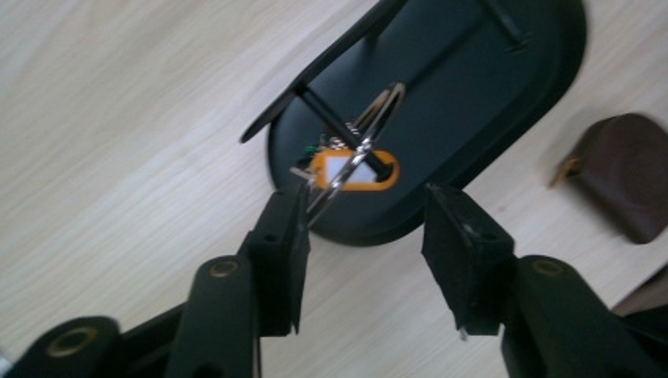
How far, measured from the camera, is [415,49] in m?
0.288

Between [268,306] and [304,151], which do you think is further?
[304,151]

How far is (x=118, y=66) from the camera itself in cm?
26.8

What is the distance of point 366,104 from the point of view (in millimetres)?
289

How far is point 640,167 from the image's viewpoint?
289mm

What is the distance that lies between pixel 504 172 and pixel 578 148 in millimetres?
71

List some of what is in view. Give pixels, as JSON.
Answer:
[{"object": "thin silver key ring", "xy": [358, 150]}, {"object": "white label", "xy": [358, 174]}]

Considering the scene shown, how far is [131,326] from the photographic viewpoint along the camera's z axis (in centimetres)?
28.5

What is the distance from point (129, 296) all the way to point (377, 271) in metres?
0.210

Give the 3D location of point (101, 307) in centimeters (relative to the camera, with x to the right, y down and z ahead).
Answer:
(-19.4, 9.9, 28.2)

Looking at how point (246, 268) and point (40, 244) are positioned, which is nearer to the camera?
point (246, 268)

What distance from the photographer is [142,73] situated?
0.887 feet

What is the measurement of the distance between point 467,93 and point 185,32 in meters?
0.240

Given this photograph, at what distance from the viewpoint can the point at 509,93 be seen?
30.1 centimetres

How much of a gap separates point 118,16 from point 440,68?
0.262 metres

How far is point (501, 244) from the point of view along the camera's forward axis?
0.071 meters

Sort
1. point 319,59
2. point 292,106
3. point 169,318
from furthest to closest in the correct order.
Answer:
point 292,106 → point 319,59 → point 169,318

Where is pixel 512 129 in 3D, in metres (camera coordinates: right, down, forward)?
(0.159, -0.053, 0.303)
